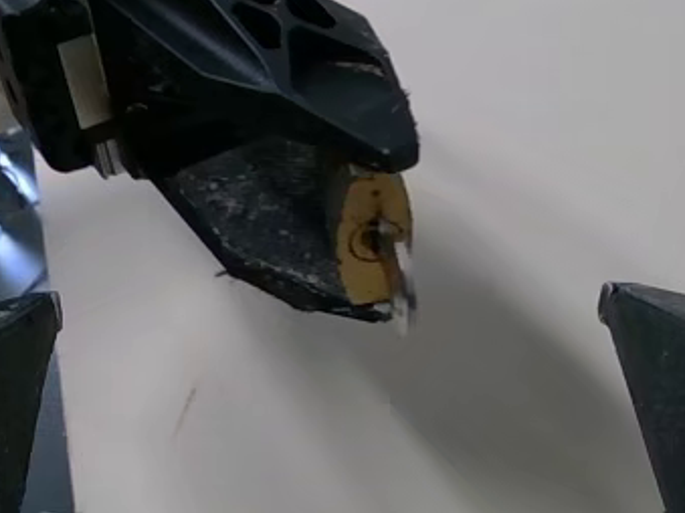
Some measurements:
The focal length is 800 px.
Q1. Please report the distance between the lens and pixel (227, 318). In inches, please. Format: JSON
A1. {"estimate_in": 10.4}

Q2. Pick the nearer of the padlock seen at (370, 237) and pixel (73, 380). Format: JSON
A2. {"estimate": "padlock seen at (370, 237)"}

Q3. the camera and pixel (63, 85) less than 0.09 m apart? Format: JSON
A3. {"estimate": false}

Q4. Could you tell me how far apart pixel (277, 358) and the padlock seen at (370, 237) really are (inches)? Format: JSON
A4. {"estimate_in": 4.7}

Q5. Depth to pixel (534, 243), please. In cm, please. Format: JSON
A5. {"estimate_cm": 23.4}

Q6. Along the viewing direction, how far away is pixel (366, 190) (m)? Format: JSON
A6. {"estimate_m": 0.125}

